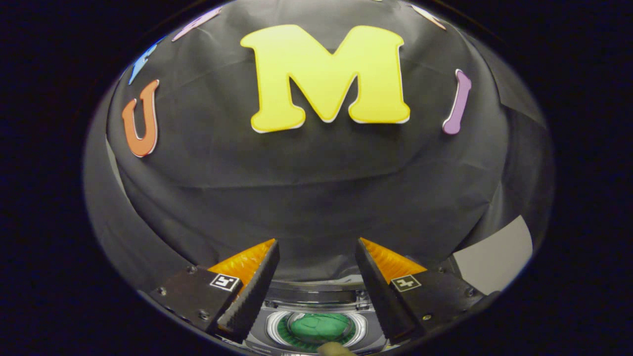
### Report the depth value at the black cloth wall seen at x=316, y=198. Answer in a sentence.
The depth of the black cloth wall seen at x=316, y=198 is 44.2 cm.

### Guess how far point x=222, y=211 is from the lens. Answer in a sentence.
Point x=222, y=211 is at a depth of 44.6 cm.

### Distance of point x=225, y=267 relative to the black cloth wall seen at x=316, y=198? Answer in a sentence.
The segment joining the black cloth wall seen at x=316, y=198 and point x=225, y=267 has a length of 36.6 cm.

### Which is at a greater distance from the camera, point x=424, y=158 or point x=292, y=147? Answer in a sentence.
As for point x=424, y=158 and point x=292, y=147, the farther away is point x=424, y=158.

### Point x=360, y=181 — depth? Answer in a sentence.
The depth of point x=360, y=181 is 42.4 cm.

